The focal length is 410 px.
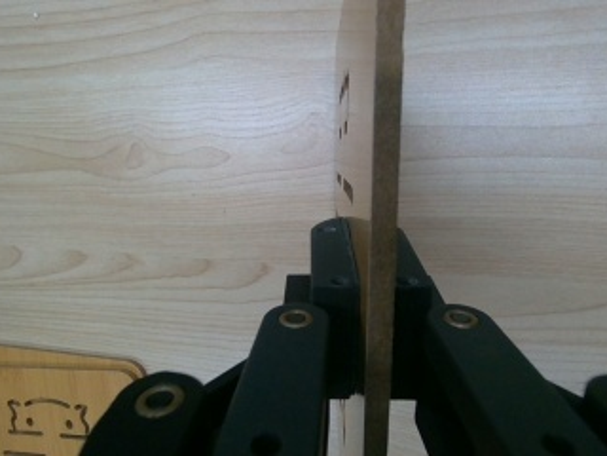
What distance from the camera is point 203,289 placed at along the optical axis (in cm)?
22.9

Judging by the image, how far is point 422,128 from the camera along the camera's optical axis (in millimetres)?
188

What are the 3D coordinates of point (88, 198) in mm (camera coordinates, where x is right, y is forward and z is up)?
(-126, 246, 17)

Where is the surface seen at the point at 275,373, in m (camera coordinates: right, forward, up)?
(-0.004, 0.061, -0.021)

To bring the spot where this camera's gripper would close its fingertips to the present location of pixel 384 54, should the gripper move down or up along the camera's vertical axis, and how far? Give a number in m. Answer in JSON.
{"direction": "up", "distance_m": 0.034}

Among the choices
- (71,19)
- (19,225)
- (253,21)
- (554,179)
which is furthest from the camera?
(19,225)

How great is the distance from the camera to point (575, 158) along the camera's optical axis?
0.17 metres

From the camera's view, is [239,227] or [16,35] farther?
[16,35]

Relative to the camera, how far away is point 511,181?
0.18 m

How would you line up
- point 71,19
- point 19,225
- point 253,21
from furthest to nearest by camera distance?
point 19,225
point 71,19
point 253,21

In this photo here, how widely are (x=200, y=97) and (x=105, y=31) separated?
0.07 metres

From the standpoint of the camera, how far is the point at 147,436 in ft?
0.17

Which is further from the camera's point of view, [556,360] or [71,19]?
[71,19]

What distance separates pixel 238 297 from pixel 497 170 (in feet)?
0.47

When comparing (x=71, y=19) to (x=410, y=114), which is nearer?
(x=410, y=114)

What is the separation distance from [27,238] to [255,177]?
158 mm

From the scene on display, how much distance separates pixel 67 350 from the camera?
0.26 metres

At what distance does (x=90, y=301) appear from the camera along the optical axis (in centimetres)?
25.2

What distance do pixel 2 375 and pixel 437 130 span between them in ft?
0.99

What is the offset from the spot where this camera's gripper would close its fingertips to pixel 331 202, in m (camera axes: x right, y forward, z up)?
(0.001, 0.091, 0.021)

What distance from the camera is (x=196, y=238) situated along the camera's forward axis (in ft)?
0.75

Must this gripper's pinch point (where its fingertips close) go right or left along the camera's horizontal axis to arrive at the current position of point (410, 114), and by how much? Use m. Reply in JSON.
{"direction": "right", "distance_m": 0.037}

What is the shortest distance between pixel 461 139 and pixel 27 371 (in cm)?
28.7

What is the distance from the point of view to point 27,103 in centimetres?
25.2

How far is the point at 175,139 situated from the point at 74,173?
0.231 ft

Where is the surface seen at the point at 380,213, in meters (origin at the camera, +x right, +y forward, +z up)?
(0.012, 0.065, 0.002)

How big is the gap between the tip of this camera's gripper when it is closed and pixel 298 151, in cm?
10.7
